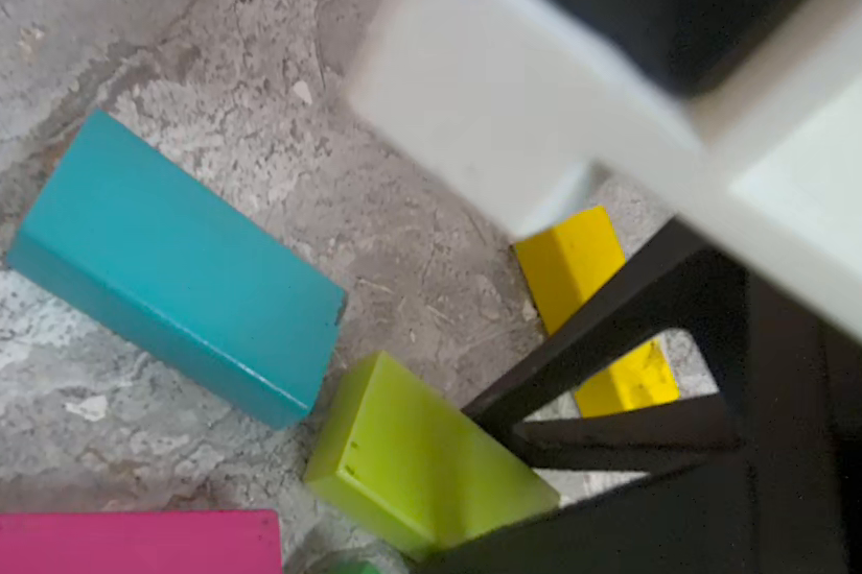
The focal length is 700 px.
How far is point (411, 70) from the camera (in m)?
0.06
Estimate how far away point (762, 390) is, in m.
0.09
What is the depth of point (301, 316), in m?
0.14
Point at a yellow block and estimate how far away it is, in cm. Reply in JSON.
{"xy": [569, 272], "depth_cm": 19.4}
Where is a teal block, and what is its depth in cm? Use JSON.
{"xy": [131, 241], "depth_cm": 12.3}
